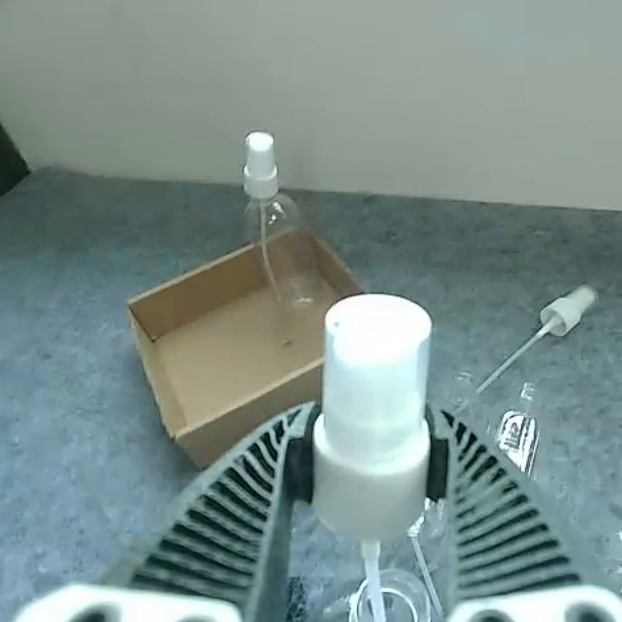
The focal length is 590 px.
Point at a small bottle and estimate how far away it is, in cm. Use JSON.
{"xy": [277, 231], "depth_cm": 42.6}
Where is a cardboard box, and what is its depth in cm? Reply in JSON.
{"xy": [230, 358], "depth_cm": 44.6}
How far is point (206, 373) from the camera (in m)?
0.438
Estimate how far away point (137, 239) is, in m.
0.584
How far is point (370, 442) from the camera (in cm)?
11.0
